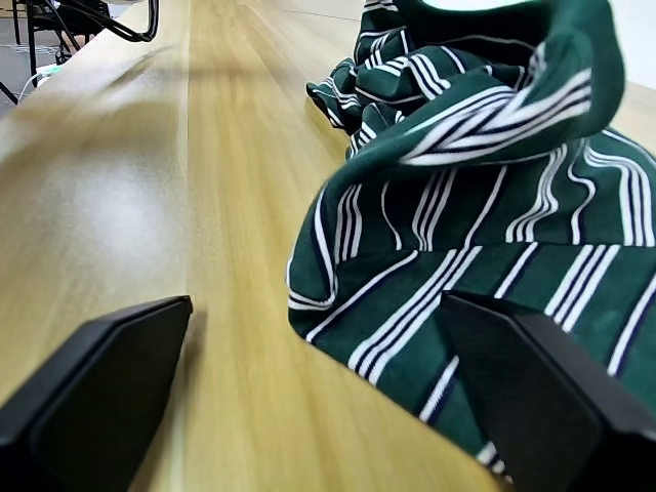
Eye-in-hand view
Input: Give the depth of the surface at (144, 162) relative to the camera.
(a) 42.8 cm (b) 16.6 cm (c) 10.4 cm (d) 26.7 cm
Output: b
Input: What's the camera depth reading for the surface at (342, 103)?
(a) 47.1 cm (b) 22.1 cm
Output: b
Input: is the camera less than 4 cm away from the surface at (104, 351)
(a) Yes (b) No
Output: b
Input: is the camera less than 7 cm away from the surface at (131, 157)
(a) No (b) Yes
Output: a
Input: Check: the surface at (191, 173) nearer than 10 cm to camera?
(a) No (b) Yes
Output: a
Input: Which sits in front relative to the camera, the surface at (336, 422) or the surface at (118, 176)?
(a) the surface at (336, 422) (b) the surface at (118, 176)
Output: a
